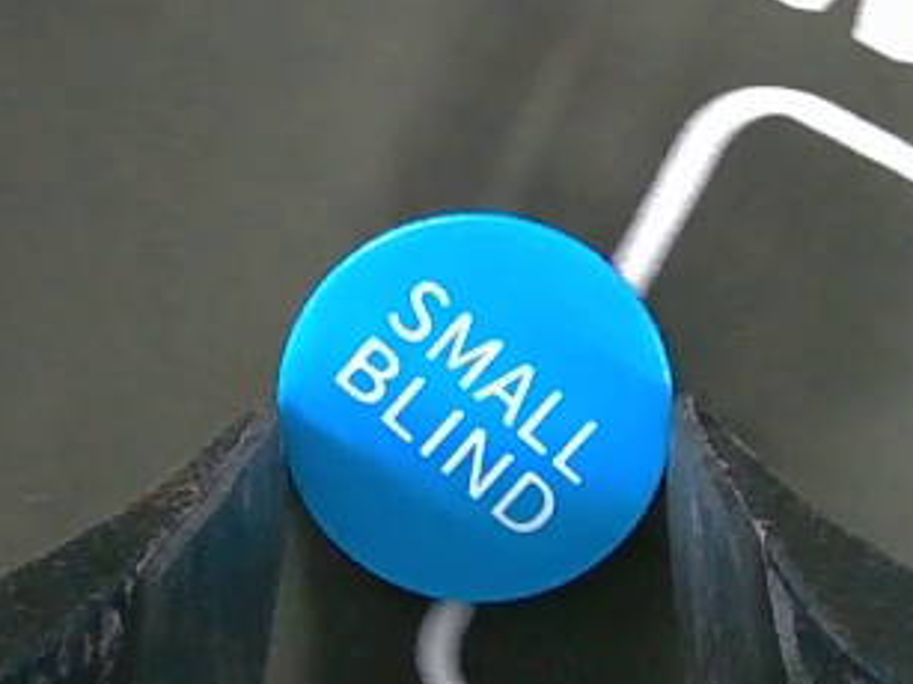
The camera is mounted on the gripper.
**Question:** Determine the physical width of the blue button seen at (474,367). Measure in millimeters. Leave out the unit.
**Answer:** 48

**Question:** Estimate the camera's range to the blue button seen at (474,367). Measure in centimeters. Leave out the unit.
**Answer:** 14.2

